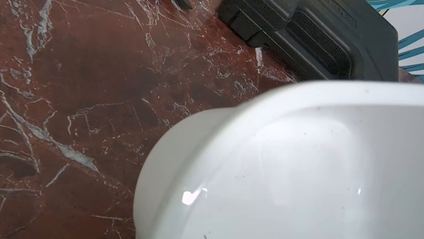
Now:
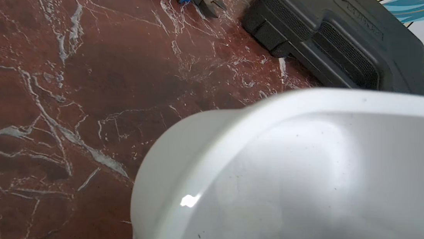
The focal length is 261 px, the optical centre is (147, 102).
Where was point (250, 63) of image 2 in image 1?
[226, 54]
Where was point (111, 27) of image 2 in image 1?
[81, 21]
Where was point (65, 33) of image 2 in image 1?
[33, 27]
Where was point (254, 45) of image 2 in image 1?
[230, 36]
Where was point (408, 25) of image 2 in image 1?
[383, 12]
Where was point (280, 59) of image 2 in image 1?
[257, 48]
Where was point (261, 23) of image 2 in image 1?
[236, 13]
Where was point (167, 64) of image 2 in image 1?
[141, 56]
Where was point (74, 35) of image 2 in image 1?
[42, 30]
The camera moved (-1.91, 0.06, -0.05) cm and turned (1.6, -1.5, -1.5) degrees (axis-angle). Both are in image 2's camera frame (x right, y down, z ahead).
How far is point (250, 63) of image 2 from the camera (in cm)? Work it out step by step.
In image 1: (226, 54)
Lens distortion: small
With the camera's turn undone = (226, 54) rotated by (-1.6, 1.5, 1.5) degrees = (234, 63)
Disparity in x = 234 - 250 = -16 px
Pixels from centre = 234 - 147 = 87 px
Depth = (focal length * move right - pixels from centre * move ahead) / disparity = (261 * (-1.91) - 87 * (-0.05)) / (-16) = (-498.51 - (-4.35)) / (-16) = -494.16 / (-16) = 30.9 cm
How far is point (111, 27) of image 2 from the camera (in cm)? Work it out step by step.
In image 1: (81, 21)
Lens distortion: small, but non-square pixels can throw off triangulation
Estimated depth: about 25.8 cm
